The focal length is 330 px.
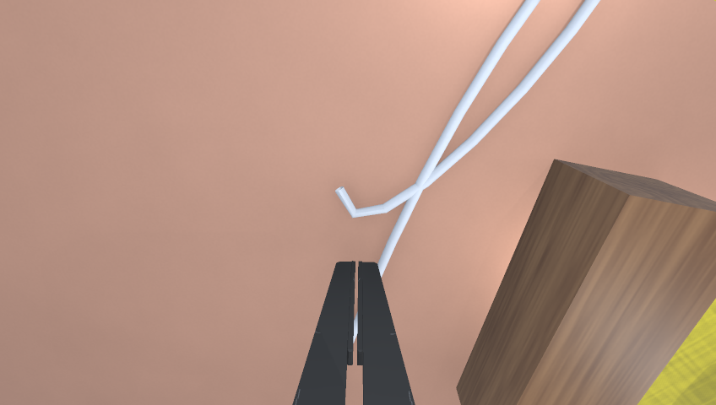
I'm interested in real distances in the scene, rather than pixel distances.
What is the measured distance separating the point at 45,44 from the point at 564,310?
6.50 inches

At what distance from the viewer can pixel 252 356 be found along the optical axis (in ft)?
0.46

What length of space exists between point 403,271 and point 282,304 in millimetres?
49

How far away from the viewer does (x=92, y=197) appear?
0.11m

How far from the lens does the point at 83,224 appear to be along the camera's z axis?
11.8cm

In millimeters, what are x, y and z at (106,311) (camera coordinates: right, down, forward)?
(-101, 44, 133)

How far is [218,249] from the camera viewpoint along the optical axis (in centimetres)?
12.1

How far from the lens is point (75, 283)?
12.8 centimetres

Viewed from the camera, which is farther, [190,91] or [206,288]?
[206,288]

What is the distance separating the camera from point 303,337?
13.6 centimetres

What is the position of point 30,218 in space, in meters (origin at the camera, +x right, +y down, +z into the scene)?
(-0.117, 0.006, 0.118)

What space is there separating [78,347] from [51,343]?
1.1 cm

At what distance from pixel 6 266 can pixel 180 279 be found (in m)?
0.07

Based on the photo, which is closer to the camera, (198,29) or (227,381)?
(198,29)

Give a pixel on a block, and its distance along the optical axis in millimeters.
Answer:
(595, 292), 86 millimeters

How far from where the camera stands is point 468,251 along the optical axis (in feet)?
0.39

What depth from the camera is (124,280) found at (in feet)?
0.42

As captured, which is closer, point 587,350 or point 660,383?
point 587,350
